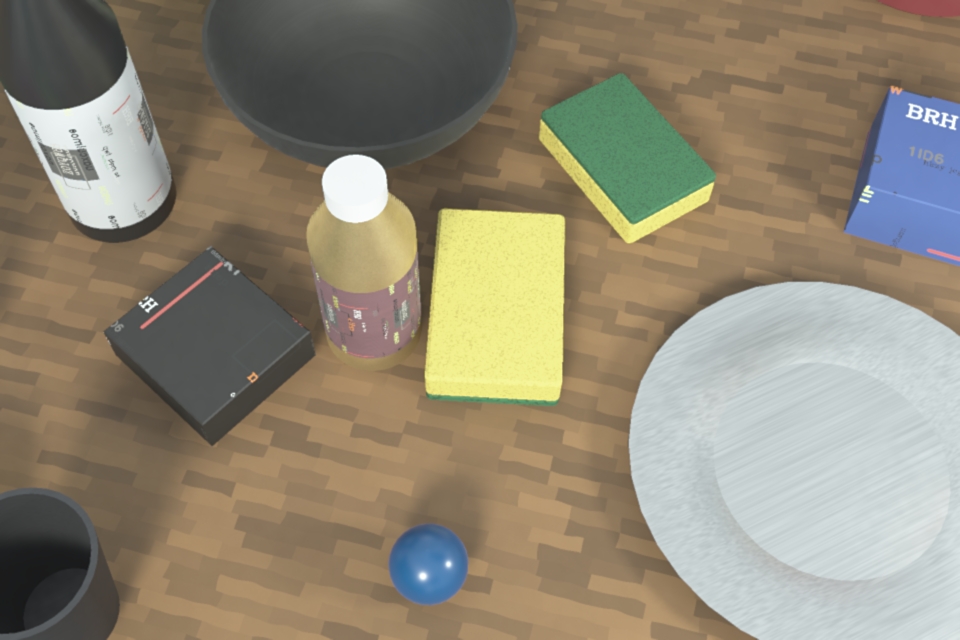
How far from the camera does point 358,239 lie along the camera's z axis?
0.554 meters

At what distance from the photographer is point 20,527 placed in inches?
21.46

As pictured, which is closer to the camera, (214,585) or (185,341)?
(214,585)

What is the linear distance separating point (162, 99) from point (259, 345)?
0.713 feet

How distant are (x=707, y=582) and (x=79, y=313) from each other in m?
0.382

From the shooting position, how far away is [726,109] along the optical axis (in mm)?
750

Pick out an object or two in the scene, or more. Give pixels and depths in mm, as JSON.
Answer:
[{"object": "ball", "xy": [428, 564], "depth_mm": 553}, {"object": "plate", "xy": [808, 463], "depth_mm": 621}]

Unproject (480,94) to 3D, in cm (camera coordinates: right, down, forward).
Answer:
(0.0, -14.1, 72.0)

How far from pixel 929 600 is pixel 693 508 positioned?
0.124 metres

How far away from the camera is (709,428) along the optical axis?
24.74 inches

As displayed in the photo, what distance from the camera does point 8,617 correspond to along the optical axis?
0.556 m

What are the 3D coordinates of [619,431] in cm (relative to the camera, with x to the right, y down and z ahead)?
(7.7, 6.1, 63.3)

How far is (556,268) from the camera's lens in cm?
65.5

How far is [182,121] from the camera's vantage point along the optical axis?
2.423 feet

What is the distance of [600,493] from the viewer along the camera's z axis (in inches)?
24.19

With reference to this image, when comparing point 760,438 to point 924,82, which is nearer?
point 760,438

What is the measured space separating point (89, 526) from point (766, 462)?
0.346 metres

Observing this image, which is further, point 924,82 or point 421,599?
point 924,82
